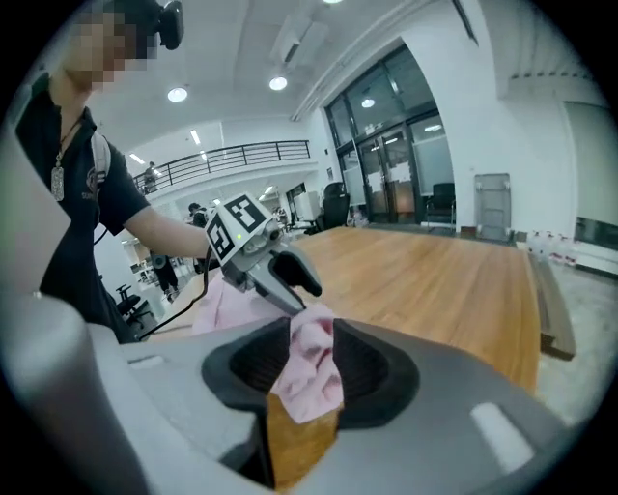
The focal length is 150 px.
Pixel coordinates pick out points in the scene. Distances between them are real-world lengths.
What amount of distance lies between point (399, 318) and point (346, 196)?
1.703 meters

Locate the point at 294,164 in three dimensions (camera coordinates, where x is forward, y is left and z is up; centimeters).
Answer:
(499.1, 57.4, 308.2)

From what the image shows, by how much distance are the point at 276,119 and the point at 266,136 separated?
0.957 metres

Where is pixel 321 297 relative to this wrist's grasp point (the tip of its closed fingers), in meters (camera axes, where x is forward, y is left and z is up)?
(0.210, -0.031, -0.059)

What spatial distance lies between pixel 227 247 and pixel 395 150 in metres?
4.381

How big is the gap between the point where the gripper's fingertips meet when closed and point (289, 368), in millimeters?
119

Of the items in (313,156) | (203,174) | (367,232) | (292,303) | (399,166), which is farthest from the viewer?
(313,156)

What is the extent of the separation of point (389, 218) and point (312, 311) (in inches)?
175.90

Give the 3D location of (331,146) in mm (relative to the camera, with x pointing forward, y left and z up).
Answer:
(4524, -755, 3576)

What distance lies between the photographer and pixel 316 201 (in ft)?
19.769

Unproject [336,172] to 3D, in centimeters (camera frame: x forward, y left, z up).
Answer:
(475.6, -92.2, 263.7)

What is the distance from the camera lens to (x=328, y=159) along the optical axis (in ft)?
15.481

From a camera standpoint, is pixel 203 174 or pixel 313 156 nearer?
pixel 203 174

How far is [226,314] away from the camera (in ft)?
0.972

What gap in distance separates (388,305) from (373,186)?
15.078 ft

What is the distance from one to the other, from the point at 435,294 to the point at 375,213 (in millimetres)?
4619

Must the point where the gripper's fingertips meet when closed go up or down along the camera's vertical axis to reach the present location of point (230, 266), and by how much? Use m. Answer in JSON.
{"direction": "up", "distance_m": 0.026}

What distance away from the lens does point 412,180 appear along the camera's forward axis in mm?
2913

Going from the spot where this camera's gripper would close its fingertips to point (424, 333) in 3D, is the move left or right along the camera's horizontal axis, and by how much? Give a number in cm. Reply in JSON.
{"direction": "right", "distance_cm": 17.4}

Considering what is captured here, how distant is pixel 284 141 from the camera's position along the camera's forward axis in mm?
4758

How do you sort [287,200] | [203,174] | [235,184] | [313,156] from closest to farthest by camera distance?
1. [203,174]
2. [235,184]
3. [313,156]
4. [287,200]

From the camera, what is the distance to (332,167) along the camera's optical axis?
470.5 centimetres

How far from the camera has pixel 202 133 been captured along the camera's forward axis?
443.3 centimetres

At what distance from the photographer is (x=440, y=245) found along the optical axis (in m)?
0.393

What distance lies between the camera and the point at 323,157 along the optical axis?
191.65 inches

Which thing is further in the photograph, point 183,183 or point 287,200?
point 287,200
